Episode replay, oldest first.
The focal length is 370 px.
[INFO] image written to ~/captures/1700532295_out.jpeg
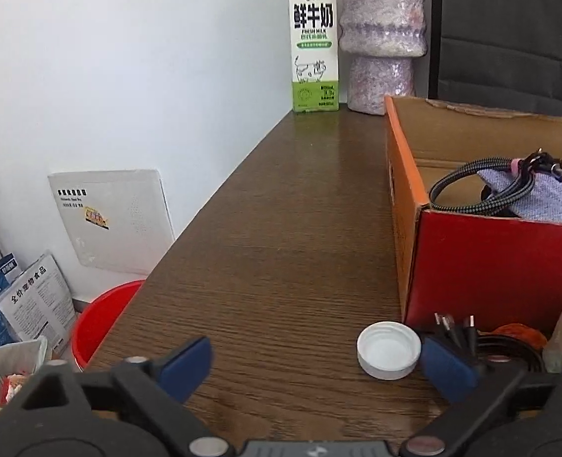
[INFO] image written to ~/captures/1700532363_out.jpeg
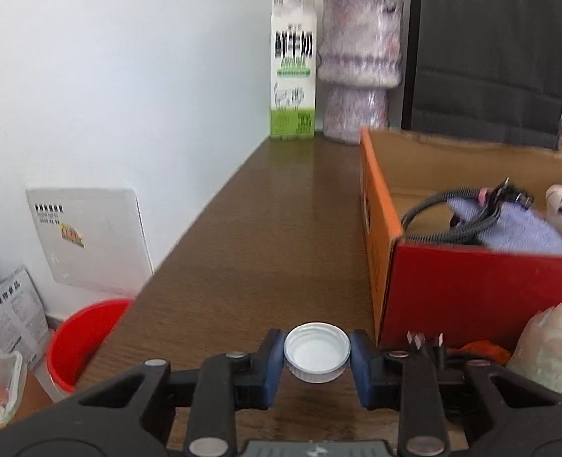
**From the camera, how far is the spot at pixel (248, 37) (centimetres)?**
62 centimeters.

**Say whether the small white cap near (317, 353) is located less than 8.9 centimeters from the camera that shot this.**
No.

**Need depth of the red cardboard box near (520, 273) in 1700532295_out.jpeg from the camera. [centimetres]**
14 centimeters.

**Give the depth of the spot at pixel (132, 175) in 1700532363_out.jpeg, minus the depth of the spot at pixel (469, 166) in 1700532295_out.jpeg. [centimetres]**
54 centimeters.

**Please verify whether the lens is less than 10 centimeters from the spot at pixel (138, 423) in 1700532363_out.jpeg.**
Yes.

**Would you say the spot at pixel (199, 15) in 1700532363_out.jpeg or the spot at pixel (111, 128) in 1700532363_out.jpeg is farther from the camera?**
The spot at pixel (111, 128) in 1700532363_out.jpeg.

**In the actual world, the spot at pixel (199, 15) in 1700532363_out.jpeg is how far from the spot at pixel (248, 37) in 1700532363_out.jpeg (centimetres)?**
11 centimeters.

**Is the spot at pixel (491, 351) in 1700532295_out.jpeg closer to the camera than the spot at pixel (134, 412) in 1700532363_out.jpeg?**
No.

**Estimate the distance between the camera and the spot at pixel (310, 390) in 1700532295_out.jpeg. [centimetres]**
16 centimeters.

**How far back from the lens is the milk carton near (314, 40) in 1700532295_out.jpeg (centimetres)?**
51 centimeters.

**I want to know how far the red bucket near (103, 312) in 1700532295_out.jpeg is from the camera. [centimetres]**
91 centimeters.

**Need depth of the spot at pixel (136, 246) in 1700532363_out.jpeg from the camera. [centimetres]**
91 centimeters.

